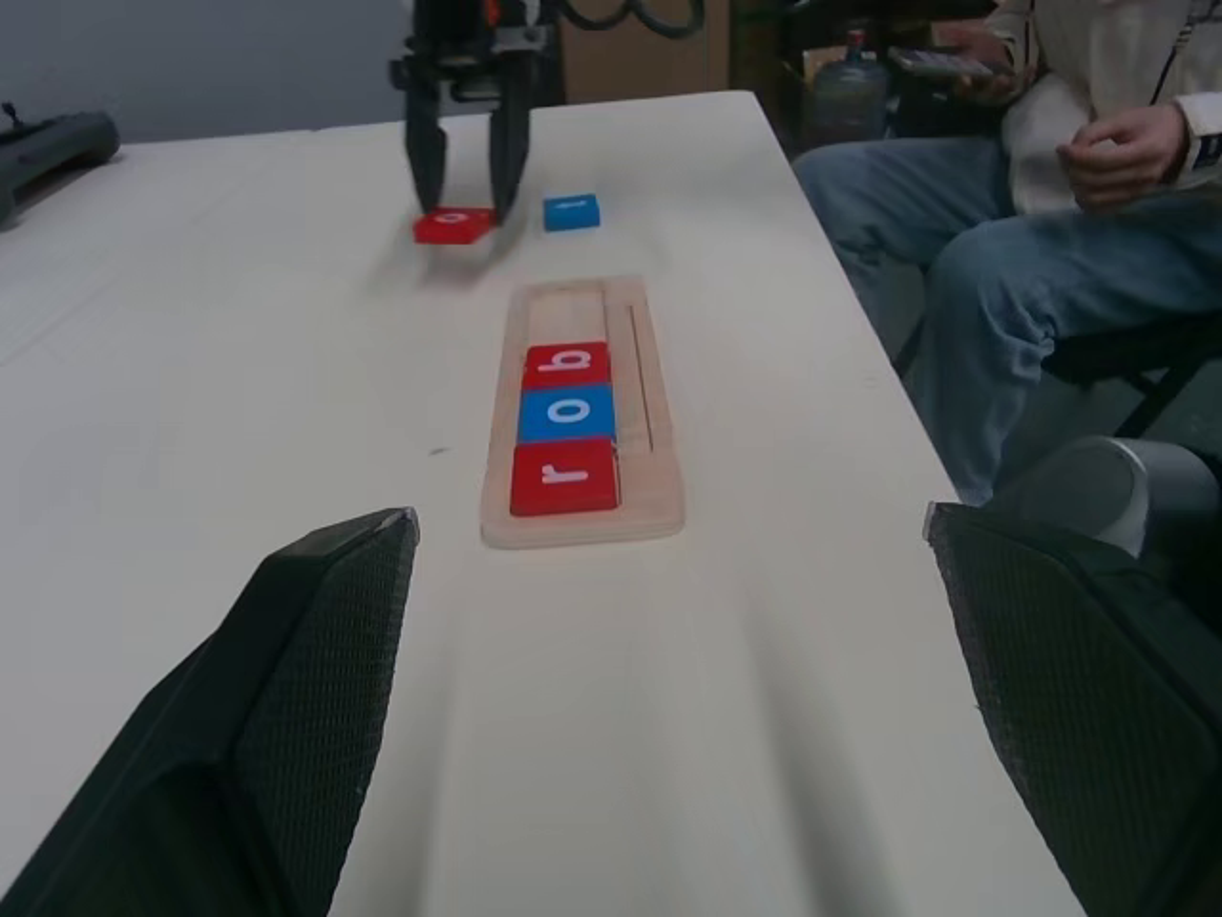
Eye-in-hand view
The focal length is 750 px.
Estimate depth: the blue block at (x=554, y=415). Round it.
About 10 inches.

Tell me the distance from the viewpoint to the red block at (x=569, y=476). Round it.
About 9 inches.

